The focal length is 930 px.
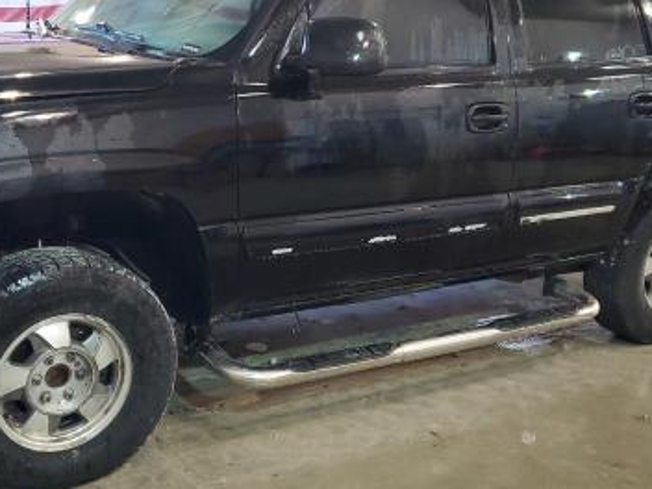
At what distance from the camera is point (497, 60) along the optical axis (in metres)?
3.62

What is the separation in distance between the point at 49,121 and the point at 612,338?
125 inches

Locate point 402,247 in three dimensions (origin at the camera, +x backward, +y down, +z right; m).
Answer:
(-3.50, 0.01, 0.28)

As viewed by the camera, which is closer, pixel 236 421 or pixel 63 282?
pixel 63 282

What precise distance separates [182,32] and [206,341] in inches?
43.0

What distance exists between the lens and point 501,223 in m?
3.77

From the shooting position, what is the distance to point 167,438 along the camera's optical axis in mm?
3370

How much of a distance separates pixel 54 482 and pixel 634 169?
109 inches

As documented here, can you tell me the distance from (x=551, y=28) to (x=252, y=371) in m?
1.86

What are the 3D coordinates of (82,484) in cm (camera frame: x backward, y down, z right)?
(-298, 78, -79)

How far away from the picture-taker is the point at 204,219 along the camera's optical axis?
9.74 ft

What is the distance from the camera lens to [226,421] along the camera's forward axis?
3.53 m

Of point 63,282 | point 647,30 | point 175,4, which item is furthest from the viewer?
point 647,30

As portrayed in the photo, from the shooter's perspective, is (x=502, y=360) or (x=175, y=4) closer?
(x=175, y=4)

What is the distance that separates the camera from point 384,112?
3.29 meters

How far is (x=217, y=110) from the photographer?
115 inches

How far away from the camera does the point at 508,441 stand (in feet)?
11.7

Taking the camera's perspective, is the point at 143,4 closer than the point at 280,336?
Yes

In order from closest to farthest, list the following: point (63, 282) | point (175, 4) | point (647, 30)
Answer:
point (63, 282)
point (175, 4)
point (647, 30)

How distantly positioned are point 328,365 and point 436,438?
0.55 m

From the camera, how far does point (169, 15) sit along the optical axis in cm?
336

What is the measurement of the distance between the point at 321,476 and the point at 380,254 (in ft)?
2.72

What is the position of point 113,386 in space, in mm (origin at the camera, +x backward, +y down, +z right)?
(-2968, 458, -686)
